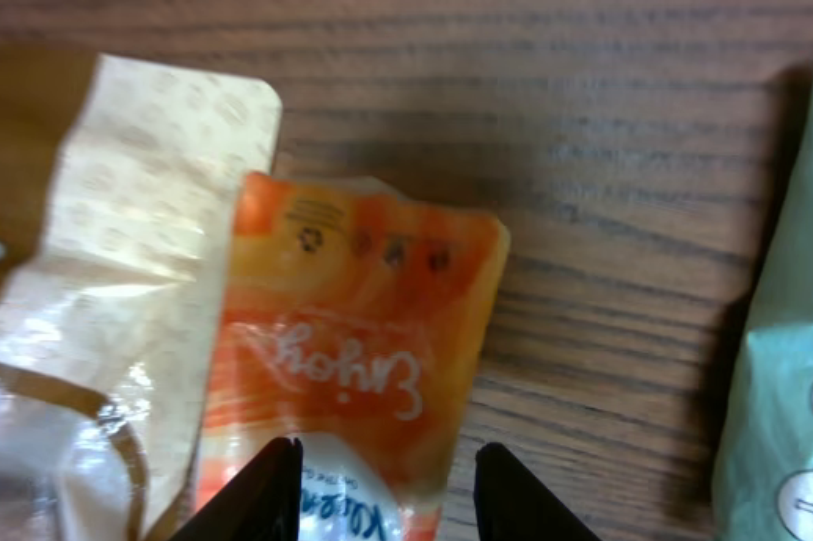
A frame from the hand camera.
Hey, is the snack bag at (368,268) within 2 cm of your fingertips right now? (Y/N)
N
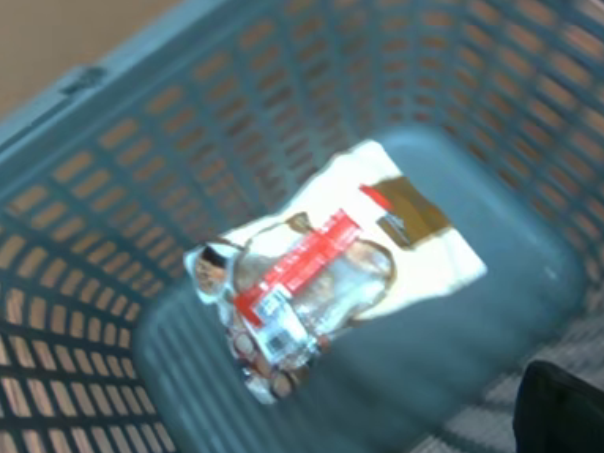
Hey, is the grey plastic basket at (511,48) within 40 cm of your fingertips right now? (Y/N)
Y
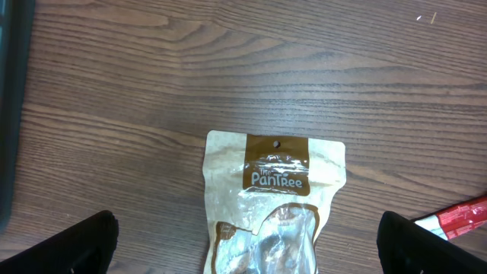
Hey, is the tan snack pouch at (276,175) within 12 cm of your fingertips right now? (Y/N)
N
